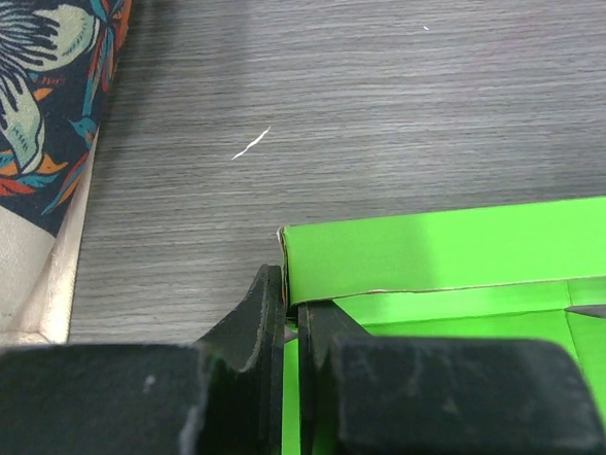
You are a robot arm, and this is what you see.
<question>Is it the spot at (x=518, y=106) or the spot at (x=410, y=424) that's closer to the camera?</question>
<answer>the spot at (x=410, y=424)</answer>
<question>Need depth of the spot at (x=388, y=21) from the camera. Roughly is fine. Spell it out.</question>
<answer>two hundred nineteen millimetres</answer>
<question>Depth to the spot at (x=335, y=88), please. Roughly is fine. Spell it out.</question>
<answer>two hundred twelve millimetres</answer>
<question>Can you see whether the spot at (x=468, y=362) or the spot at (x=240, y=107) is farther from the camera?</question>
<answer>the spot at (x=240, y=107)</answer>
<question>Next, the distance between the spot at (x=335, y=88) and the spot at (x=410, y=424). Roughly is fine. Spell it out.</question>
<answer>two hundred three millimetres</answer>
<question>Quick check: how far is the spot at (x=310, y=119) from the spot at (x=240, y=107)? Roughly is fine. Spell it out.</question>
<answer>thirty-eight millimetres</answer>
<question>I want to know how far the spot at (x=310, y=119) is from the camera. Roughly is fine. Spell it out.</question>
<answer>two hundred nine millimetres</answer>
